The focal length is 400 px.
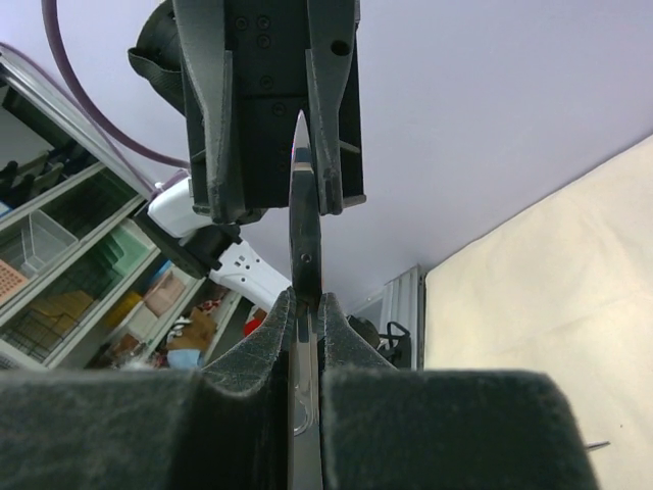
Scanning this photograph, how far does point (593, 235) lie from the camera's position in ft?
1.779

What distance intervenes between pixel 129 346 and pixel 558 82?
1790 millimetres

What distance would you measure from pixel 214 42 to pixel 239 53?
0.067ft

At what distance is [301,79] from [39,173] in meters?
2.331

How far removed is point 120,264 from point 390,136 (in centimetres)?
167.1

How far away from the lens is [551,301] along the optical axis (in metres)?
0.517

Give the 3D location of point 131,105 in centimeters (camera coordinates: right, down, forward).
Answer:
(-36.4, -26.1, 72.6)

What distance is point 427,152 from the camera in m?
0.709

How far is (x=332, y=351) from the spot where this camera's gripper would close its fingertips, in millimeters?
62

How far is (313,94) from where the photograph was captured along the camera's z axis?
0.474ft

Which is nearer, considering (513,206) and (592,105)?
(592,105)

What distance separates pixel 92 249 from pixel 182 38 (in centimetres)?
201.7

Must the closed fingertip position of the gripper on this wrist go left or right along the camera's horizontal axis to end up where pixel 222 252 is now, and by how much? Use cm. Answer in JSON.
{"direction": "left", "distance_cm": 14.2}

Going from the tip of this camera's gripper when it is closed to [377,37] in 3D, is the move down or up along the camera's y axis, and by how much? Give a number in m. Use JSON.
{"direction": "up", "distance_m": 0.350}

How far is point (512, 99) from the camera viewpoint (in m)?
0.634

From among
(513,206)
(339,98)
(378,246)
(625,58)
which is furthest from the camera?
(378,246)

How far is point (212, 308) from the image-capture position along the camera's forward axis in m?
2.068

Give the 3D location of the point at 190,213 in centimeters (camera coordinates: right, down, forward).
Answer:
(-16.2, -4.0, 46.2)

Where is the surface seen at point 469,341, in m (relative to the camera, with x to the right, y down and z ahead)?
(0.204, 0.136, 0.581)

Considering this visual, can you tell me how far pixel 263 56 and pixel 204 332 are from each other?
192.4 cm

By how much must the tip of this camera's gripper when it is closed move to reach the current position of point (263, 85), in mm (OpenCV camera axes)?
(-24, -92, 28)

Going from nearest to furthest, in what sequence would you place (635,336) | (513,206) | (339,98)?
(339,98)
(635,336)
(513,206)

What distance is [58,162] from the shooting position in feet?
6.771

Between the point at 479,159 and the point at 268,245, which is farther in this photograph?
the point at 268,245

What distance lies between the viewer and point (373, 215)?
803 mm

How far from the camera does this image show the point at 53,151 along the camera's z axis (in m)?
2.074

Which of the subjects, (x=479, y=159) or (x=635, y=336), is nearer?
(x=635, y=336)
